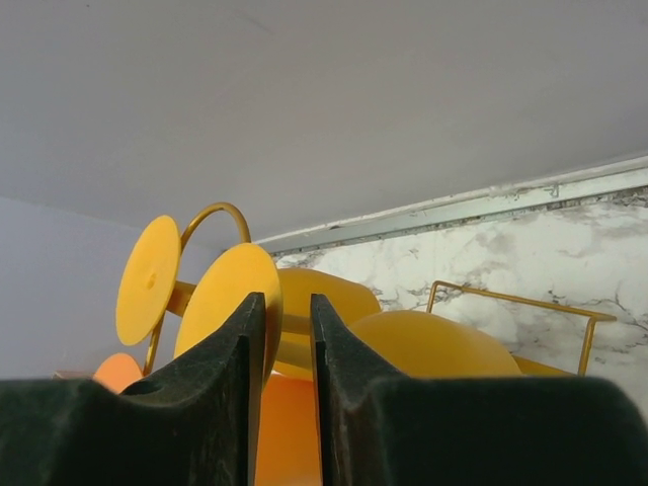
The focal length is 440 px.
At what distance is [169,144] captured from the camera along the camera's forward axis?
45.0cm

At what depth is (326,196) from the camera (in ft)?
1.86

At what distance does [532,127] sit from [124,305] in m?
0.33

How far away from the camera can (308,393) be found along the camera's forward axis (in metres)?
0.31

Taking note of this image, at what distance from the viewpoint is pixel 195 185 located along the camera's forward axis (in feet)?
1.86

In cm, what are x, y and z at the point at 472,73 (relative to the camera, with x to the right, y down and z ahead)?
(10.1, -11.5, 30.2)

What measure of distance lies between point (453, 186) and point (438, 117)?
0.15 m

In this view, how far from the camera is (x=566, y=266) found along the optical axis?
0.41 meters

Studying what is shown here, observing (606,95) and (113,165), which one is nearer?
(606,95)

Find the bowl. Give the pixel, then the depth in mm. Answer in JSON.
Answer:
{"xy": [437, 343], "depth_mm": 198}

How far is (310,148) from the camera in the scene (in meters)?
0.43

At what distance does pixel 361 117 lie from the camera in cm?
37.0

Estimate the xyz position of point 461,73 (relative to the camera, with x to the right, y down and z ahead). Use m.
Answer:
(0.093, -0.116, 0.303)

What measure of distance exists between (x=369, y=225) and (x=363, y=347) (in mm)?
523

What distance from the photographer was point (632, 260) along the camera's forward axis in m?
0.37

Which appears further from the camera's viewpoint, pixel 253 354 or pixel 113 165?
pixel 113 165

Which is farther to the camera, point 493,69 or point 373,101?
point 373,101

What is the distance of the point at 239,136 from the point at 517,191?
29.3cm
